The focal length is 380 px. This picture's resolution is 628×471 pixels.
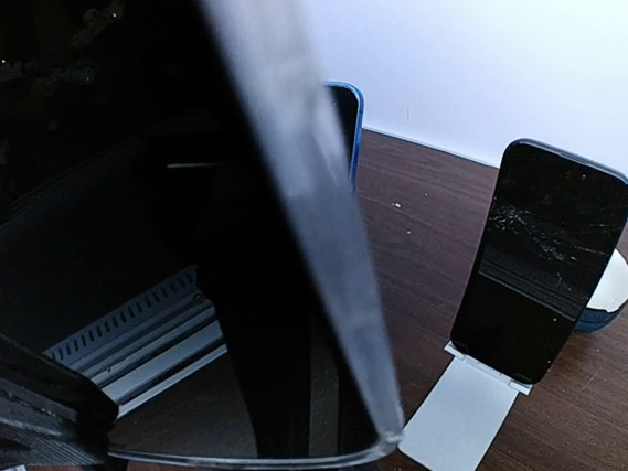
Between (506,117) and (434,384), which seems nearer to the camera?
(434,384)

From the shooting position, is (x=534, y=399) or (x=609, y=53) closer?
(x=534, y=399)

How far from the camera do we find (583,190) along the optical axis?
14.5cm

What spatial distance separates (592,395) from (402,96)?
21.56 inches

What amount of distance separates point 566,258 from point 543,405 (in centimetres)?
17.8

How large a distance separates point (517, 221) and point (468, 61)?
0.44 m

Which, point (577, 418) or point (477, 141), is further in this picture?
point (477, 141)

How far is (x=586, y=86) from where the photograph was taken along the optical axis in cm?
39.8

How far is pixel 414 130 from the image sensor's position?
0.65 m

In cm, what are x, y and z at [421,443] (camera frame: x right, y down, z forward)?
(8.2, 15.9, 24.8)

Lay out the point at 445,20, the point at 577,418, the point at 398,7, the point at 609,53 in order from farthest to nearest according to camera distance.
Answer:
the point at 398,7, the point at 445,20, the point at 609,53, the point at 577,418

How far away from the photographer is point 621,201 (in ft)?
0.43

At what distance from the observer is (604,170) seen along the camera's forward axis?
135 mm

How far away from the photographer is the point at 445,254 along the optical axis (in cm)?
40.8

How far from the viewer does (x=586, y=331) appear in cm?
27.4

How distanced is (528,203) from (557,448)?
0.713ft

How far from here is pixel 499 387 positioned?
10.73 inches

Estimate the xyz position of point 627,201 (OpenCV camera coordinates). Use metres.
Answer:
(0.144, -0.016, 0.130)

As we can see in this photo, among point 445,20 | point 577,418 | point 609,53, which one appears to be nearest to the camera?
point 577,418

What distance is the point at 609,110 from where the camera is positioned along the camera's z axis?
0.39m

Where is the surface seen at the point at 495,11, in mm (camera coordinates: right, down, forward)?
(261, -324, 431)

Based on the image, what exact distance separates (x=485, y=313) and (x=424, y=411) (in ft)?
0.36

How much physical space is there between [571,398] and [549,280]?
177 mm
